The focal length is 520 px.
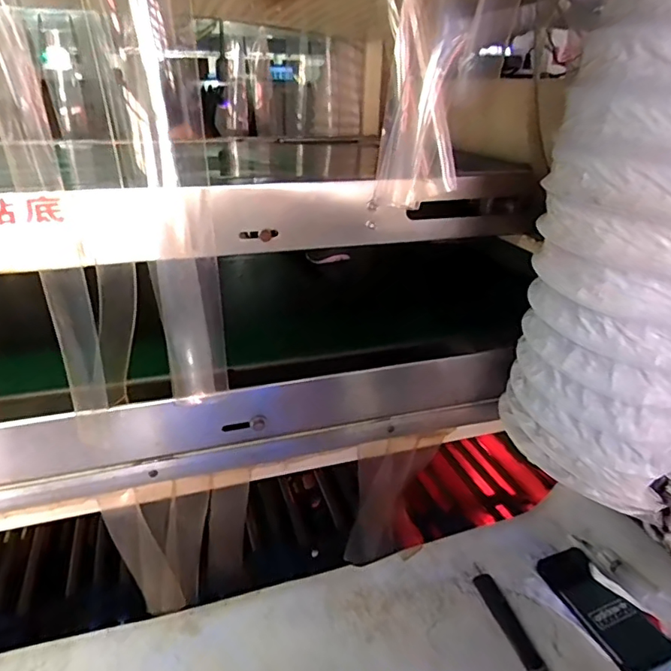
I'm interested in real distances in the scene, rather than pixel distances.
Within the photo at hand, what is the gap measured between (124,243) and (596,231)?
0.50 m

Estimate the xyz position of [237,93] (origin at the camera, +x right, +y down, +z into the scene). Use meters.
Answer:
(-0.237, -0.583, 1.205)

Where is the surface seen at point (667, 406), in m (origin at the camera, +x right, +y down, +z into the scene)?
(0.332, 0.068, 0.539)

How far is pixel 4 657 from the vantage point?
676mm

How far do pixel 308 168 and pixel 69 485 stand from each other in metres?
0.93

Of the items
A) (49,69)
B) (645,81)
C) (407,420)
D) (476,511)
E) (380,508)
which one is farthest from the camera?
(476,511)

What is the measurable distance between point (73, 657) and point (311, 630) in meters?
0.30

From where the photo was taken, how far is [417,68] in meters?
0.56

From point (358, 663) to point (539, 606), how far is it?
264 millimetres

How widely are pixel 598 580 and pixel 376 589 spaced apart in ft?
1.01

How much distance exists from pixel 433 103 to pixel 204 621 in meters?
0.72

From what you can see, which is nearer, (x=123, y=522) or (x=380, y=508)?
(x=123, y=522)

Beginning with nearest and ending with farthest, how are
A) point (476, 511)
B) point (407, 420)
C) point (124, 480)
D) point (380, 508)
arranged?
point (124, 480)
point (407, 420)
point (380, 508)
point (476, 511)

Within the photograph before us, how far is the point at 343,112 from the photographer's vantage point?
1.30 m

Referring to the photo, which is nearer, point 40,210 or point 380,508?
point 40,210

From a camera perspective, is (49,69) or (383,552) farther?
(383,552)

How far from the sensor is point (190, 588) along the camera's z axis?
29.35 inches

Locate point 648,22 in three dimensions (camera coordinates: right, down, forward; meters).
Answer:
(0.260, -0.260, 0.418)

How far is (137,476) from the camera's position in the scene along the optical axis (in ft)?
2.07

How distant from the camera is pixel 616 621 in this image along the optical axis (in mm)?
723

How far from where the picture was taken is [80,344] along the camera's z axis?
54.9 cm

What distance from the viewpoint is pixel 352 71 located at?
4.102 feet

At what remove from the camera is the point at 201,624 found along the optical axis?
2.365ft
